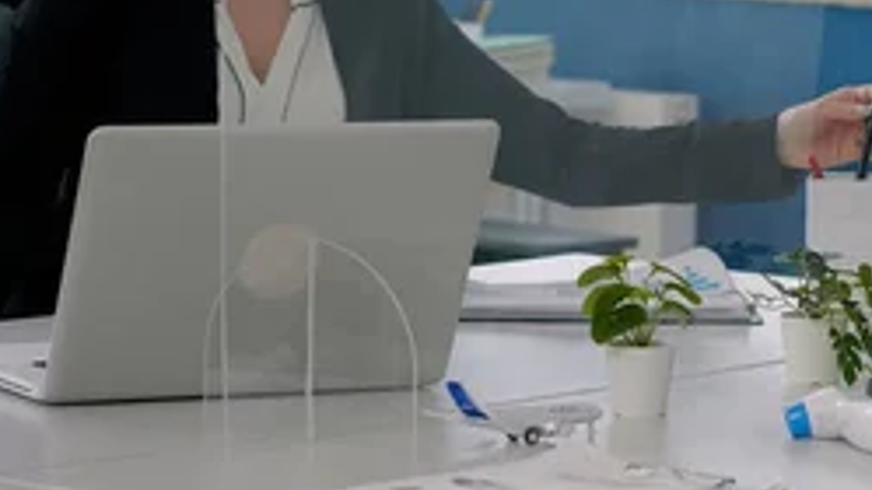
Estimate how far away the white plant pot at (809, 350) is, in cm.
267.4
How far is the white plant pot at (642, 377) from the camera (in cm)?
251.2
